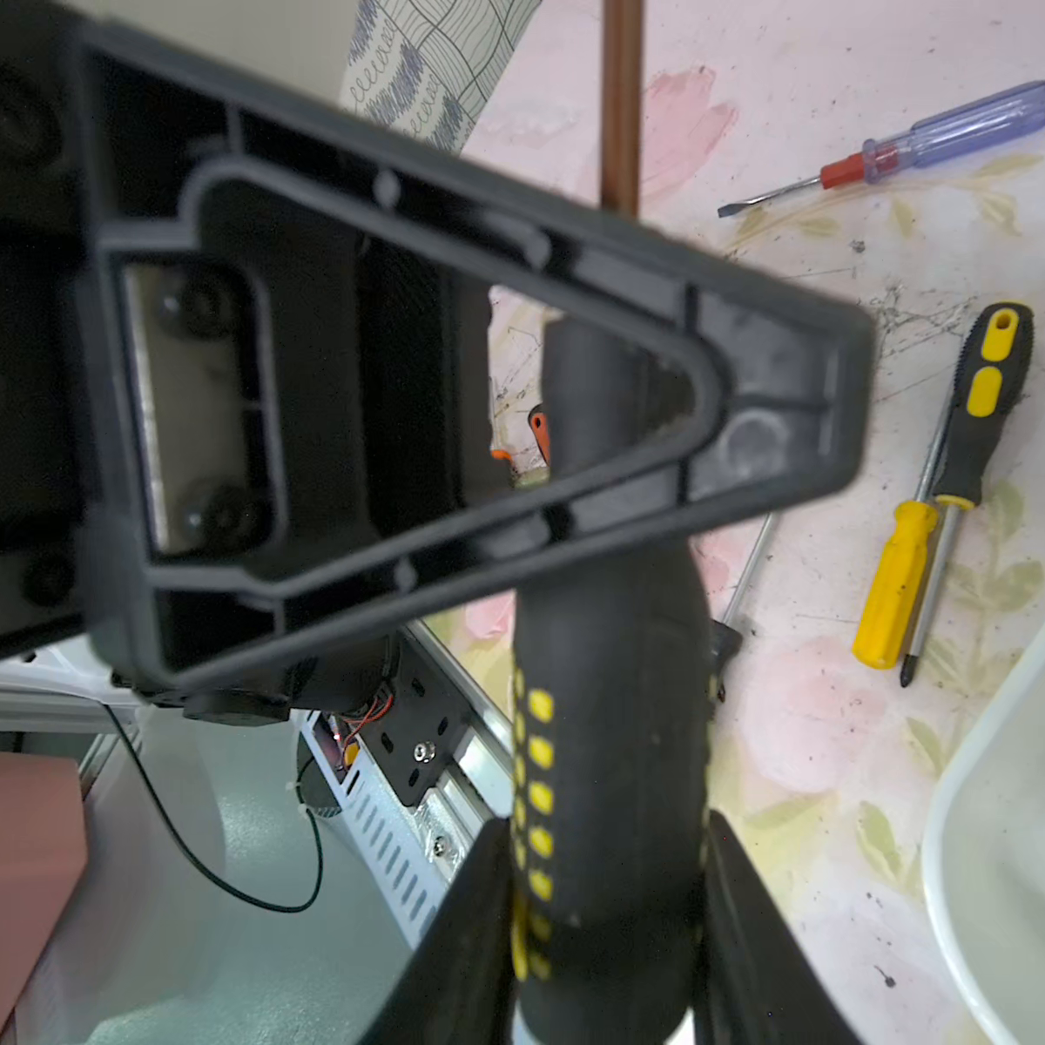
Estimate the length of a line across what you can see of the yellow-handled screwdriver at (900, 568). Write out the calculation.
Actual span ≈ 11.7 cm
Opposite edges: (871, 666), (953, 398)
Span in the image = √((953 - 871)² + (666 - 398)²) = 280 px
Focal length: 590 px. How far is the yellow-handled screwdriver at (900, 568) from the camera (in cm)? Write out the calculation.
Distance = focal length · actual span / span in the image = 590 · 11.7 / 280 = 24.7 cm
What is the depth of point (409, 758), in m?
0.380
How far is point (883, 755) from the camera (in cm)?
24.7
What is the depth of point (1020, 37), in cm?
30.3
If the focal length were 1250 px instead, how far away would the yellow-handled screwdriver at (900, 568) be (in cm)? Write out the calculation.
Distance = focal length · actual span / span in the image = 1250 · 11.7 / 280 = 52.2 cm
